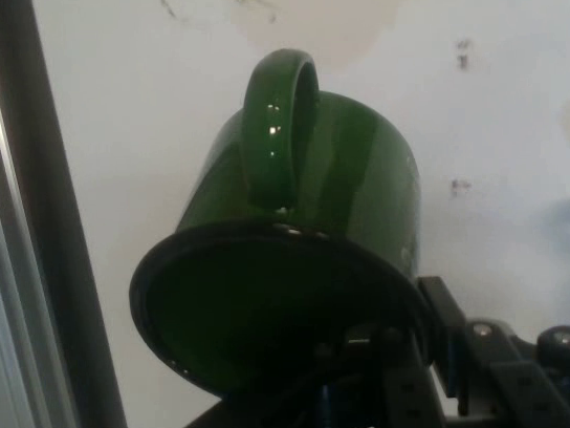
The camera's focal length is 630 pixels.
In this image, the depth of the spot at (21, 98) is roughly 43 centimeters.
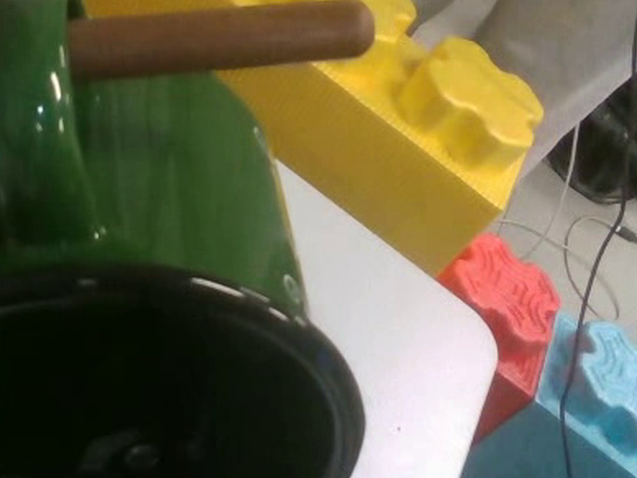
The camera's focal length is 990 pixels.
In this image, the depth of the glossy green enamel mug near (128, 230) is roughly 14 centimeters.
